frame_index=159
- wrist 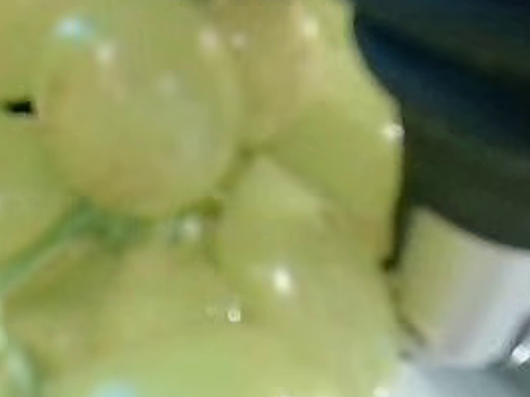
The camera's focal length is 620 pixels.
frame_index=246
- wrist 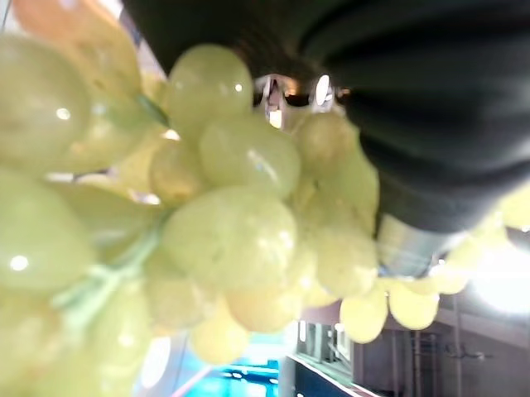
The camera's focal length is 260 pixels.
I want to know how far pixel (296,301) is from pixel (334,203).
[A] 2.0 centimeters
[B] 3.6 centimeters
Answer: [B] 3.6 centimeters
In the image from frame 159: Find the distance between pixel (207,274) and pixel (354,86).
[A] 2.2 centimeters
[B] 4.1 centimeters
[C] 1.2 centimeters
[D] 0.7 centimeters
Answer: [B] 4.1 centimeters
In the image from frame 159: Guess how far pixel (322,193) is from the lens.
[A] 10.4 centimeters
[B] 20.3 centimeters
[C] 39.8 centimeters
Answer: [A] 10.4 centimeters
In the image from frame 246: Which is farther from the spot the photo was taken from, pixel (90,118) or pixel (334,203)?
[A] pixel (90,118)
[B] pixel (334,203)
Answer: [B] pixel (334,203)
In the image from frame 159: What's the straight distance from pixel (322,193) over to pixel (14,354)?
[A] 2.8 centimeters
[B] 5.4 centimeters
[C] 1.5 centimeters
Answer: [B] 5.4 centimeters
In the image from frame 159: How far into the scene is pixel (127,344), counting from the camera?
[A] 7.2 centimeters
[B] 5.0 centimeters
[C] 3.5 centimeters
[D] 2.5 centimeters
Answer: [A] 7.2 centimeters
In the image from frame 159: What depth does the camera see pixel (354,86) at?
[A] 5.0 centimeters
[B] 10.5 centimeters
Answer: [B] 10.5 centimeters
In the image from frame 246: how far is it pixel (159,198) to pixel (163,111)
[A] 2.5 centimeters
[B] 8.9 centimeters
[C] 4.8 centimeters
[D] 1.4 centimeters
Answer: [A] 2.5 centimeters
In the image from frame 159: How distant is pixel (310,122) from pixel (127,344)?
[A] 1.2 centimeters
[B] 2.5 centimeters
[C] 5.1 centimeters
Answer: [C] 5.1 centimeters
